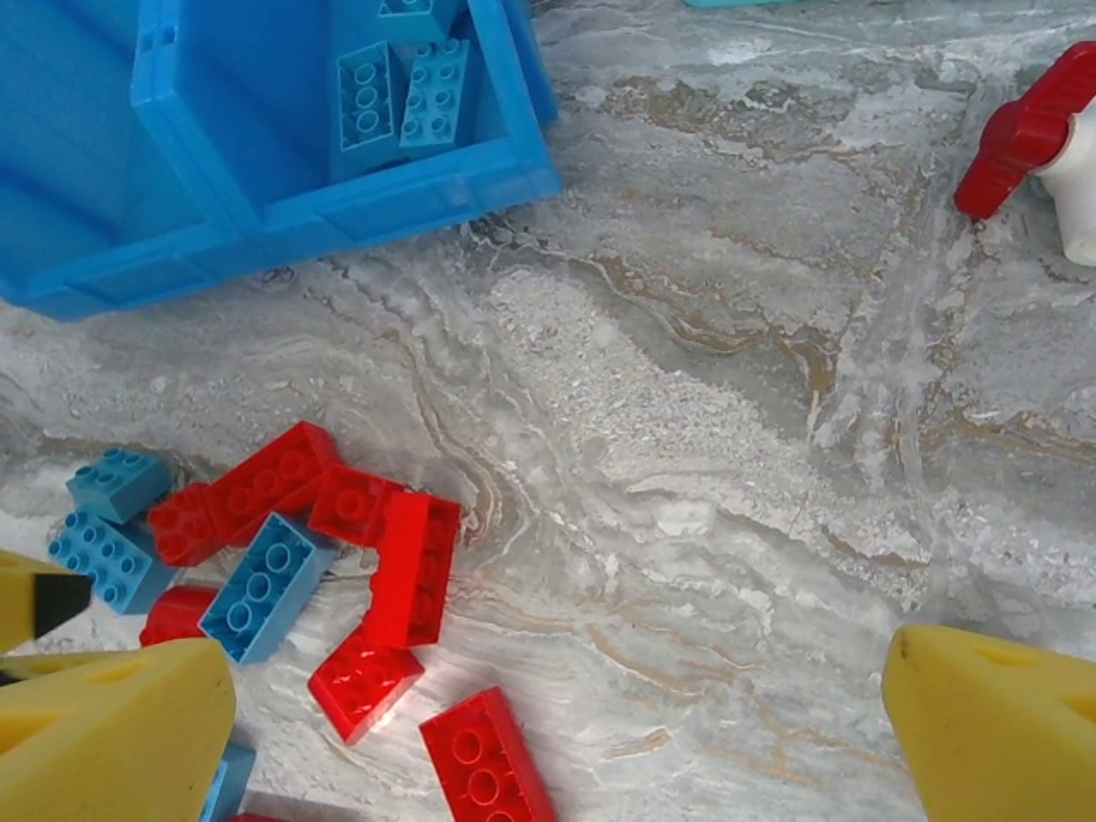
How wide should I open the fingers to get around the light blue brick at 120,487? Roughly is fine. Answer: 0.04 metres
